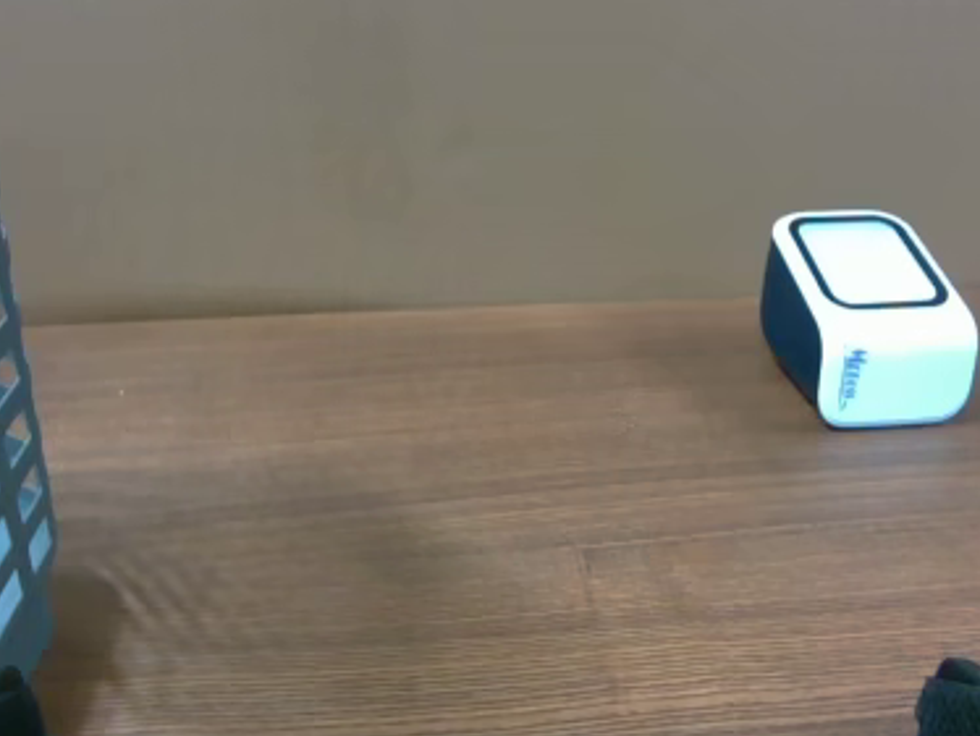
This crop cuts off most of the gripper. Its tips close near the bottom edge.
Prompt: The small white box near (868,328): left or right of the hand? Use a full sentence.
Response: With respect to the fingers, the small white box near (868,328) is located on the right.

Prompt: How far must I push the gripper forward so the fingertips line up with the small white box near (868,328)? (in millimeters) Use a full sentence.
Response: Moving straight along its axis, the tool tip reaches the level of the small white box near (868,328) after 353 mm.

